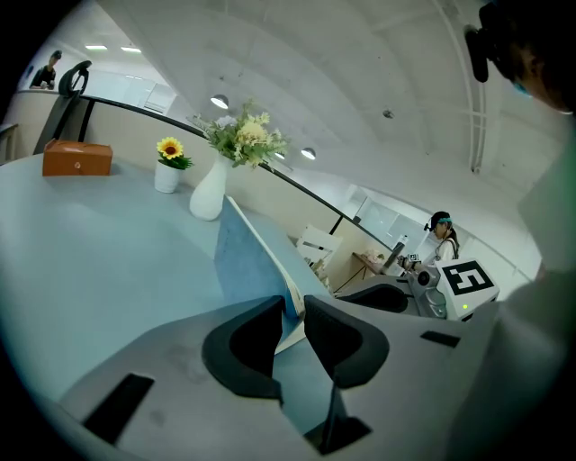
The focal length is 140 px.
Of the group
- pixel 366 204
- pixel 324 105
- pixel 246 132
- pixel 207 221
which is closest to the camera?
pixel 246 132

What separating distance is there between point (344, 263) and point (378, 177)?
304.1 cm

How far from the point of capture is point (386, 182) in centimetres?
295.7

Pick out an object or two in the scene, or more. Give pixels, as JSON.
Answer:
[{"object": "blue cover", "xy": [248, 262]}]

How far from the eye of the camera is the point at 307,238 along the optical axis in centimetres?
79.5

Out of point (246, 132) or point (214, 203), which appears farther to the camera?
point (214, 203)

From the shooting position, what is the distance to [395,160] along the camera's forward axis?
9.136ft

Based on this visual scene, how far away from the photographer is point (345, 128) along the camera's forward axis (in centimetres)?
325.7

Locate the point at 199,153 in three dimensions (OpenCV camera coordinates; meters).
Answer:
(-0.422, -0.354, 0.512)

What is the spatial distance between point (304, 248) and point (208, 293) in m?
0.672

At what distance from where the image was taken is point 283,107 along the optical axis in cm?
329.6

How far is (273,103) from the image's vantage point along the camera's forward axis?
3.264 m

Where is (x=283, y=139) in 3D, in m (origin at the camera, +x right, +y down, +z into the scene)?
(-0.021, -0.256, 0.341)

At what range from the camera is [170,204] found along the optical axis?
0.332 metres

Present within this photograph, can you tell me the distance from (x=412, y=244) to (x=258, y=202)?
14.711 feet

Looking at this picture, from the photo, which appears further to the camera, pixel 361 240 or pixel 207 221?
pixel 361 240

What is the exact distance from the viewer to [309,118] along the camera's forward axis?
3.414 m

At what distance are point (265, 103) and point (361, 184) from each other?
150.43 inches
